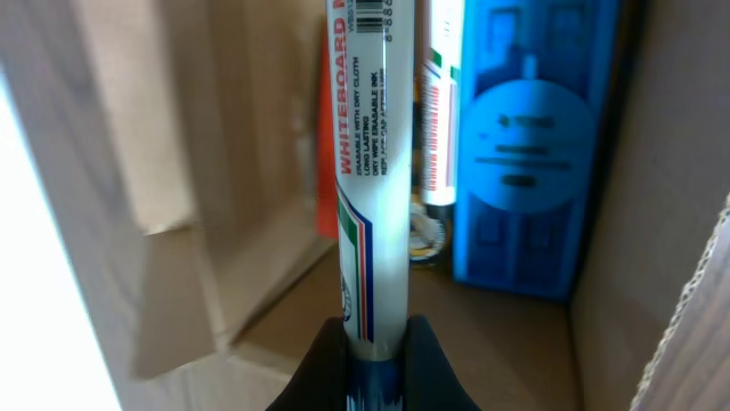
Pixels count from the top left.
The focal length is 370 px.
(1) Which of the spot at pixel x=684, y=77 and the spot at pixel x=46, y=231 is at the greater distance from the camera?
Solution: When the spot at pixel x=684, y=77 and the spot at pixel x=46, y=231 are compared by camera distance, the farther is the spot at pixel x=46, y=231.
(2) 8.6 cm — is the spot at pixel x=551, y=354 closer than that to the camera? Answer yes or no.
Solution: no
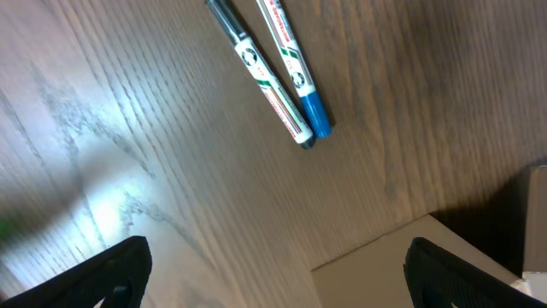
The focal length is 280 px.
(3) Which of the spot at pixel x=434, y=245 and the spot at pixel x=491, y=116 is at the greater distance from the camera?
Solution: When the spot at pixel x=434, y=245 and the spot at pixel x=491, y=116 are compared by camera distance, the farther is the spot at pixel x=491, y=116.
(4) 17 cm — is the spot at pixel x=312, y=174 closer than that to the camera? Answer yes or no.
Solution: no
